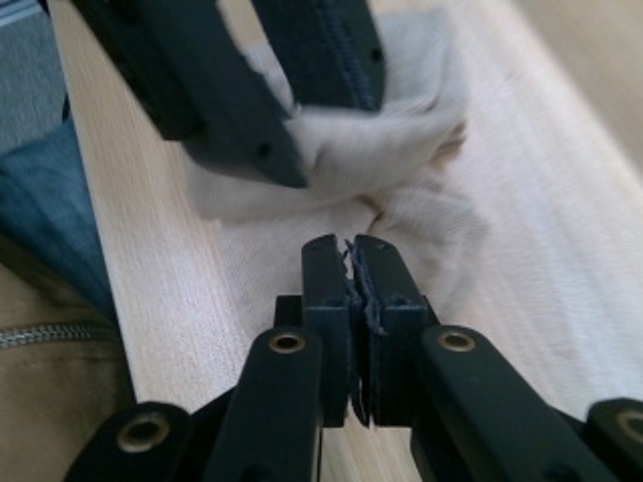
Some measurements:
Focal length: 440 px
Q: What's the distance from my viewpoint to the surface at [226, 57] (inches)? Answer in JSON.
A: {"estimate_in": 2.7}
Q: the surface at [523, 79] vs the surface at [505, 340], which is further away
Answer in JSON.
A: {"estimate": "surface at [523, 79]"}
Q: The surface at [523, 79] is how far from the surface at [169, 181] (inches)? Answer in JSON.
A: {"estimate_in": 5.1}
